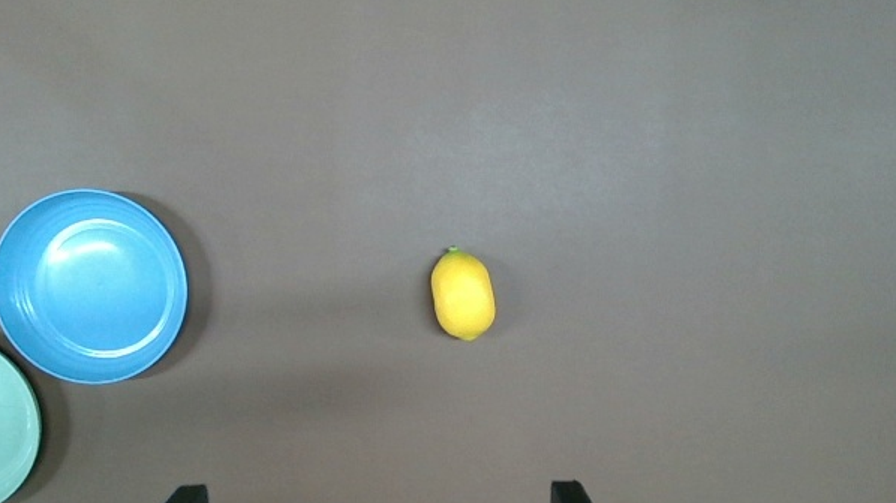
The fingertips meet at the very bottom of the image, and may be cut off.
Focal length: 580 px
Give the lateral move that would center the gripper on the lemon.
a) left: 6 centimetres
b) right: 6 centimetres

b) right: 6 centimetres

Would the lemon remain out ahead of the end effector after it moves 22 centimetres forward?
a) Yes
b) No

a) Yes

